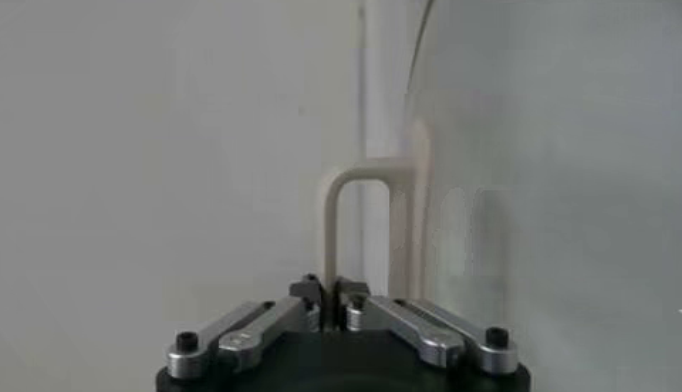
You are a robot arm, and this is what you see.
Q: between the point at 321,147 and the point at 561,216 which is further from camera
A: point at 321,147
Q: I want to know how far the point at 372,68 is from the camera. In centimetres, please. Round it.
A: 49
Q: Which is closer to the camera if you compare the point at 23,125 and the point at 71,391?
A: point at 23,125
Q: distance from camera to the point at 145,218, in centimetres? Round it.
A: 55
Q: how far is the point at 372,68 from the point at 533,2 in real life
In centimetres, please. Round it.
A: 32
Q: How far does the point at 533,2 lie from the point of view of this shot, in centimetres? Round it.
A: 18
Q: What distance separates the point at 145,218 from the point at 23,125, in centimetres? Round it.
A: 17
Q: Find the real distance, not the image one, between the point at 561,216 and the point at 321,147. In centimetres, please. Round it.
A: 41
